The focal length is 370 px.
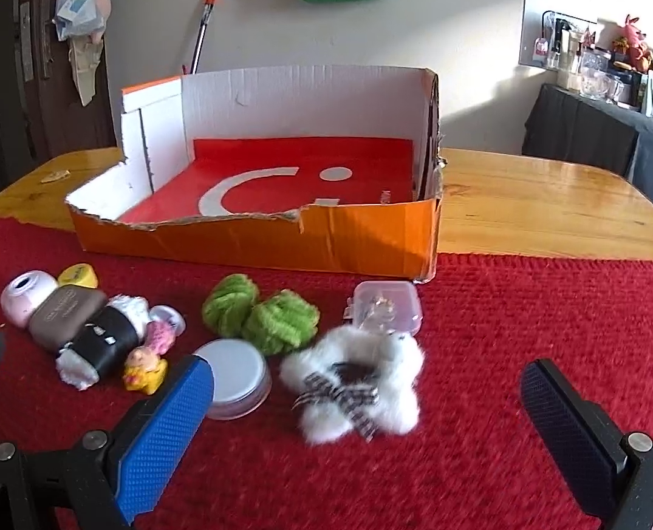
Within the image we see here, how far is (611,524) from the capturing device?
0.126 feet

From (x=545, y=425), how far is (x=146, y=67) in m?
1.553

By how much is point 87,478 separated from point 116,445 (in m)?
0.012

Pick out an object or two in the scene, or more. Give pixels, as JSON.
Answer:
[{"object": "orange box", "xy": [271, 243]}, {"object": "clear box", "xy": [387, 306]}, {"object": "wooden table", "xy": [551, 206]}, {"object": "black roll", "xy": [104, 337]}, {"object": "scrunchie", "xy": [262, 315]}, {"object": "tin", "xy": [238, 376]}]

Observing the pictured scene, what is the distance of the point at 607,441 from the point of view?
0.058m

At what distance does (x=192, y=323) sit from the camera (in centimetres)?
24.2

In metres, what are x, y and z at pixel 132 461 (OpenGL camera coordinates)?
(-0.042, -0.040, -0.063)

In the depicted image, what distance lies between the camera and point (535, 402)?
0.294 feet

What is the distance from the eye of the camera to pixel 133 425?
0.072 m

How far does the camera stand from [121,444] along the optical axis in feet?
0.213

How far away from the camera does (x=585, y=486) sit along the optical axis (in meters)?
0.058

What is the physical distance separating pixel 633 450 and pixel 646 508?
0.058 ft

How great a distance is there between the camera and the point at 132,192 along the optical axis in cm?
39.1

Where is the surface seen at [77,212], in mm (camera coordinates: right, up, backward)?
(-237, 50, -294)
